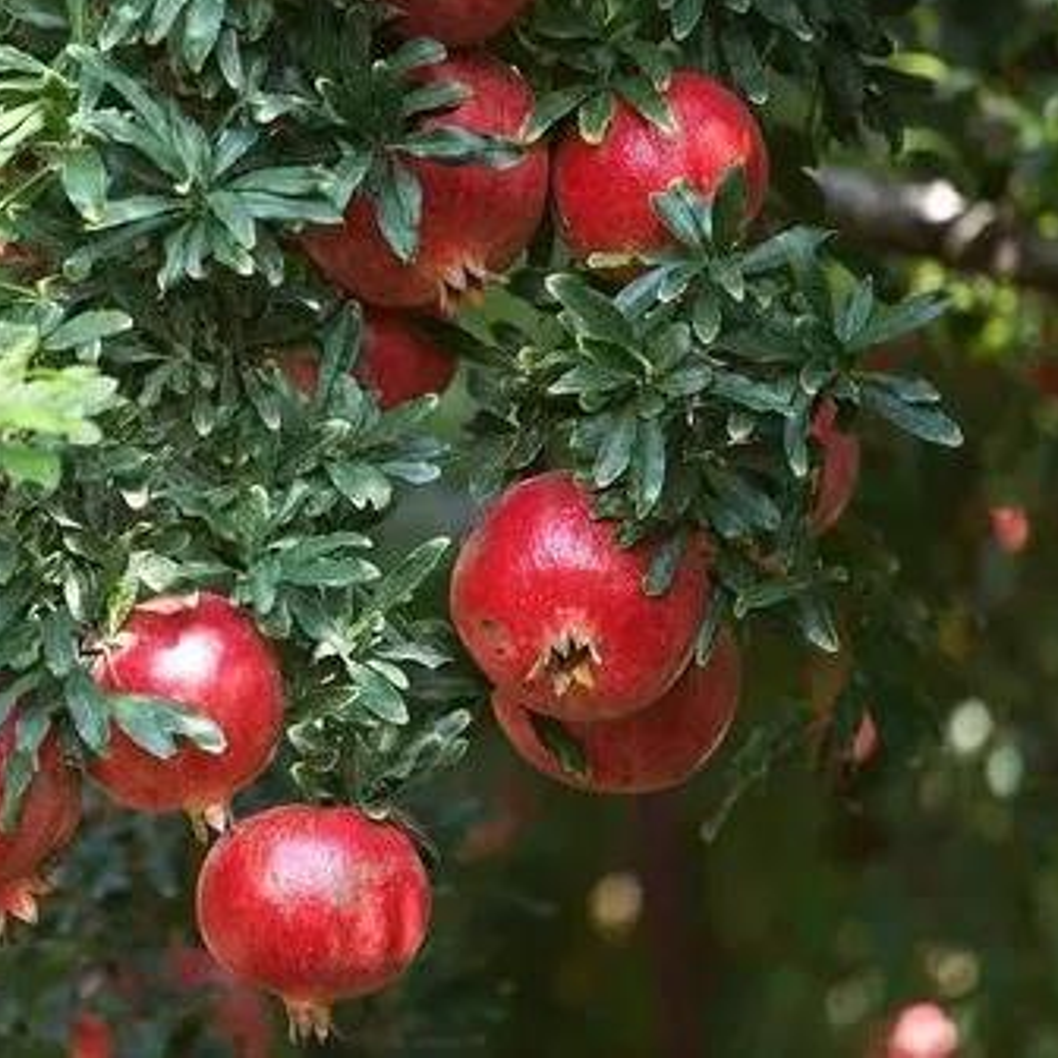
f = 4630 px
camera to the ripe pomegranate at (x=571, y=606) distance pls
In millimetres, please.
1510
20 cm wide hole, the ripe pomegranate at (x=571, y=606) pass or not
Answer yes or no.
Yes.
